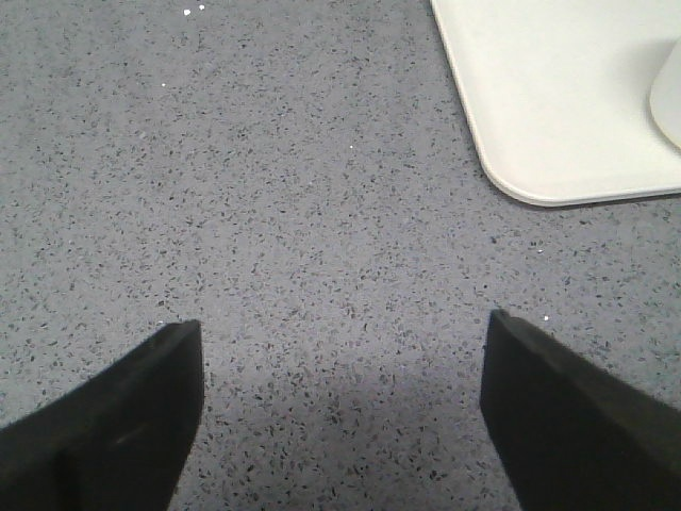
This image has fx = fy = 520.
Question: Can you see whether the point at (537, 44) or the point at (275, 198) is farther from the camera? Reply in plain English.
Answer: Comparing the point at (537, 44) with the point at (275, 198), the object at greater depth is the point at (537, 44).

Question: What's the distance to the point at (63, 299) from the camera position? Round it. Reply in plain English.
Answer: The distance from the camera to the point at (63, 299) is 27 centimetres.

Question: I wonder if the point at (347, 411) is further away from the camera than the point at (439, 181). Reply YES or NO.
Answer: NO.

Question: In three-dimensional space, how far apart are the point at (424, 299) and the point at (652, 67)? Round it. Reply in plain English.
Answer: distance from the point at (424, 299) to the point at (652, 67) is roughly 23 centimetres

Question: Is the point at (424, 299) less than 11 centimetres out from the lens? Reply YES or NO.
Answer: NO.

